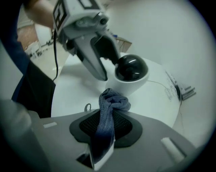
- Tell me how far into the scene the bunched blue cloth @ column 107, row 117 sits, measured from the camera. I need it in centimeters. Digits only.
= 9.3
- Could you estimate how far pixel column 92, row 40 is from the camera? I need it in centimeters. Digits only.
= 7.2
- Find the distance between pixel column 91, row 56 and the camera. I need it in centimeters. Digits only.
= 7.3
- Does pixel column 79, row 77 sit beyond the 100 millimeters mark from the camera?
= Yes
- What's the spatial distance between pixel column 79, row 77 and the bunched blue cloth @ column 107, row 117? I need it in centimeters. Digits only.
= 14.6
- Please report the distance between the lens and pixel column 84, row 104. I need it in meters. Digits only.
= 0.116
